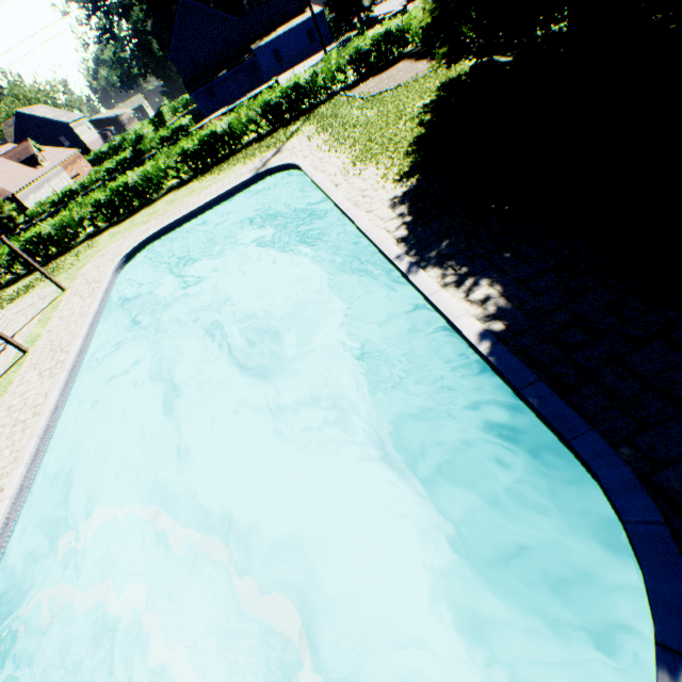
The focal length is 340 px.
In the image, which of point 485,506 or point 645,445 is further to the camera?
point 485,506

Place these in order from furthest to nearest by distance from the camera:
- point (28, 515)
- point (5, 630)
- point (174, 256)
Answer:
point (174, 256) > point (28, 515) > point (5, 630)

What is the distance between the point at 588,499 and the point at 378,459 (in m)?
3.62

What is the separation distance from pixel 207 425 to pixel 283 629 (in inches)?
231

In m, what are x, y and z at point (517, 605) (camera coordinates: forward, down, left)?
(4.70, 3.65, -2.43)

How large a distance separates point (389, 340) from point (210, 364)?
22.0ft

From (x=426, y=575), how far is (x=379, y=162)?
11.7 m

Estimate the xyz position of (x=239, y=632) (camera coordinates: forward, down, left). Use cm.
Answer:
(558, 477, 166)

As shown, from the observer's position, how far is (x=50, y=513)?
7973mm

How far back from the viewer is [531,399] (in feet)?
14.4

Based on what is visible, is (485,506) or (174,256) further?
(174,256)

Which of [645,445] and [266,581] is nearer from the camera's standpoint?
[645,445]

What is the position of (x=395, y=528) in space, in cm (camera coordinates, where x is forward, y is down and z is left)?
(600, 329, -97)

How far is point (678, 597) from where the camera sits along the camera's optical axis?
112 inches

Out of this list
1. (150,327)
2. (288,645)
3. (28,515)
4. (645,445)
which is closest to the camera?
(645,445)

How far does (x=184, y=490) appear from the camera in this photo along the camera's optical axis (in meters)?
8.59

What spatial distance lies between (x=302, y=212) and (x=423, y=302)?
1315 cm

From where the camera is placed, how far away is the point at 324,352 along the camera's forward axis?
399 inches

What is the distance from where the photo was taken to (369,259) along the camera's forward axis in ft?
35.3

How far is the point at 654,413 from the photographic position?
3.81 m

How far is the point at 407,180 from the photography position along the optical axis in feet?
32.5

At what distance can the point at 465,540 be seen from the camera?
17.9 ft

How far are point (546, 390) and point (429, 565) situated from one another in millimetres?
3337
